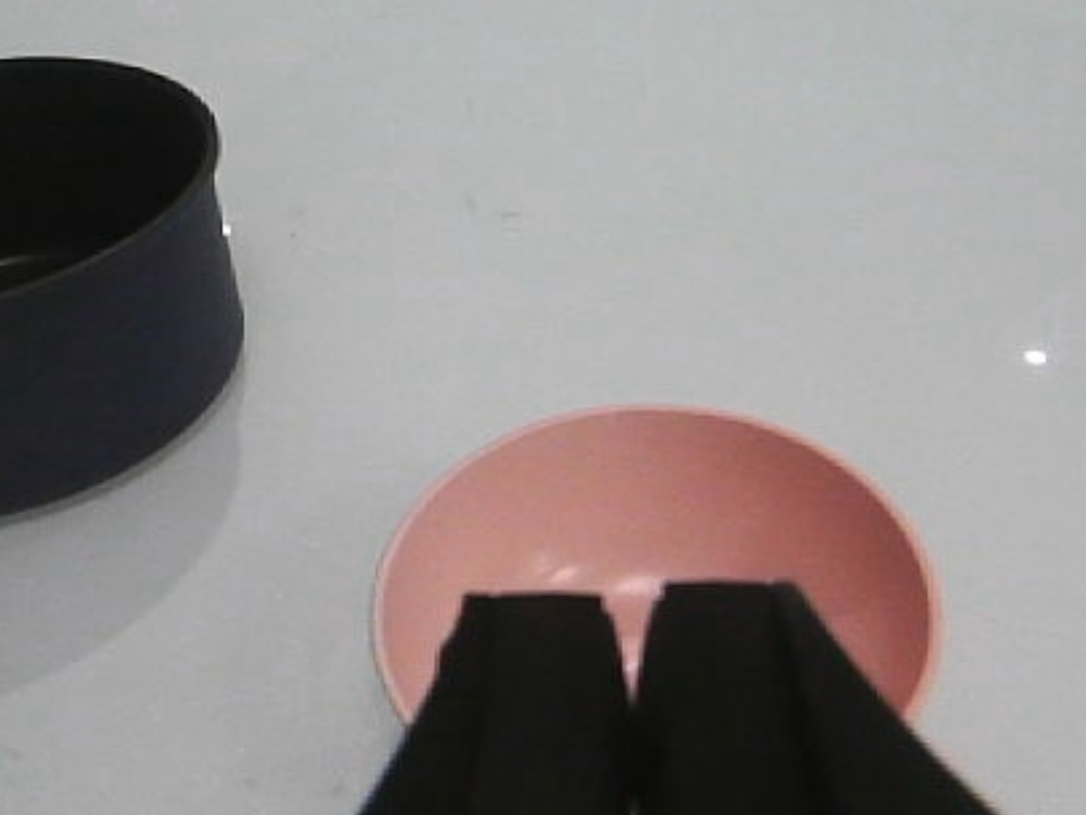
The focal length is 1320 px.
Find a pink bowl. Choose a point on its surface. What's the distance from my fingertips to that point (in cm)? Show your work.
Where the fingertips would meet: pixel (635, 693), depth: about 11.7 cm
Pink bowl: pixel (612, 502), depth: about 37.1 cm
Forward = object depth - fingertip depth = 37.1 - 11.7 = 25.4 cm
Right of the fingertips: about 0.0 cm
Down from the fingertips: about 1.6 cm
Distance = sqrt(forward^2 + right^2 + down^2) = sqrt(25.4^2 + 0.0^2 + 1.6^2) = 25.5 cm
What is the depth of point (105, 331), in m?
0.39
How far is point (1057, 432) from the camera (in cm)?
44.1
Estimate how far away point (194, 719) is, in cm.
35.4
